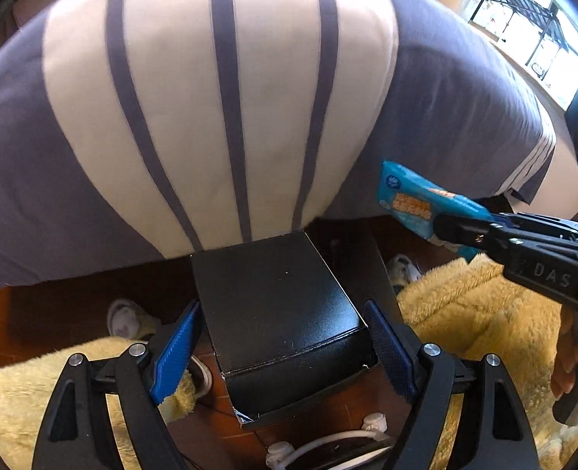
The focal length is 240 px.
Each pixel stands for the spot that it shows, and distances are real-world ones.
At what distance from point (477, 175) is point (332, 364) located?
0.352 m

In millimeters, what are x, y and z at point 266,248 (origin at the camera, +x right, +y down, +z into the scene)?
(-13, 7, 129)

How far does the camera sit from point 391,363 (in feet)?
0.242

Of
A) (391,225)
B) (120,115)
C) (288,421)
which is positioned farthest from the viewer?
(391,225)

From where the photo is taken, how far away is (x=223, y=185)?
165mm

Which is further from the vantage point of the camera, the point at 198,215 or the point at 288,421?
the point at 288,421

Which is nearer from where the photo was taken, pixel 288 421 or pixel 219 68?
pixel 219 68

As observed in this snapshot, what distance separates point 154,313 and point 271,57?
466mm

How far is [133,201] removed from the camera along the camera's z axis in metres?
0.144

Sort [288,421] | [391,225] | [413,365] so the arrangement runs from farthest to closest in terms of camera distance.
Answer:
[391,225]
[288,421]
[413,365]

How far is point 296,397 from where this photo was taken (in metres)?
0.077

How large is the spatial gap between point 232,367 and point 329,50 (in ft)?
0.504

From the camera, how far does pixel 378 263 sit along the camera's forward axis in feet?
0.929

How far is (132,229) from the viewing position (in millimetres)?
173

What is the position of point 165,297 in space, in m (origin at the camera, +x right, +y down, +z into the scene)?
(-0.245, 0.124, 0.414)

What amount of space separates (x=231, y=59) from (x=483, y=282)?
38.2 cm

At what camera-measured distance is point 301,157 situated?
0.533 ft

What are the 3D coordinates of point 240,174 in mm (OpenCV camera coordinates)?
(-34, -42, 159)

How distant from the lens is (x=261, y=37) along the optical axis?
0.083 m

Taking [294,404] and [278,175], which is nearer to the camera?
[294,404]

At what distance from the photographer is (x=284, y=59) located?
95 mm

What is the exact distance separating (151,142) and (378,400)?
568mm

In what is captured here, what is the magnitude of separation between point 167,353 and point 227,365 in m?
0.023
